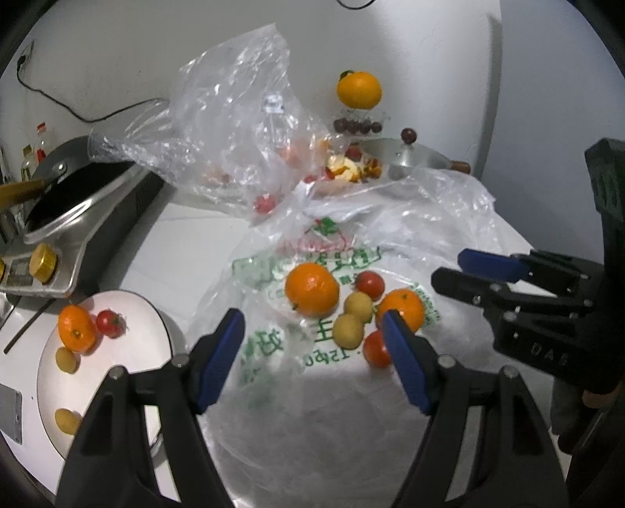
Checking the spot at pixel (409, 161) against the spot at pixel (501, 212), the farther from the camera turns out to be the spot at pixel (501, 212).
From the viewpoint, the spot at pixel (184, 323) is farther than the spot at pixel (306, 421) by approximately 5.9 cm.
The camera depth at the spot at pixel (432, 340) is 17.8 cm.
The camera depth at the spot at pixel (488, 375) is 6.1 cm.
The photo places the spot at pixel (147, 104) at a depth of 38.7 cm.
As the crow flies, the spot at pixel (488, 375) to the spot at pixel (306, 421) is 11.9 cm.
